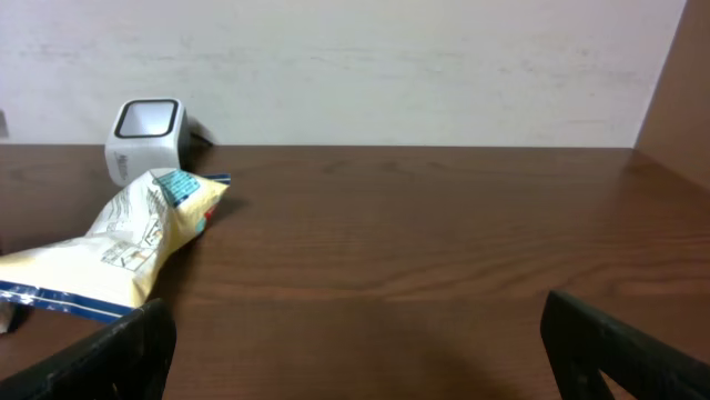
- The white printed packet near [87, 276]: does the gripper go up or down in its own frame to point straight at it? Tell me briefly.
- It's down in the gripper's frame.
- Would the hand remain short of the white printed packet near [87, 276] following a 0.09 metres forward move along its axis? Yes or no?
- Yes.
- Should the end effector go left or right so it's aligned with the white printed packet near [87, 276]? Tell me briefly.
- Hmm, left.
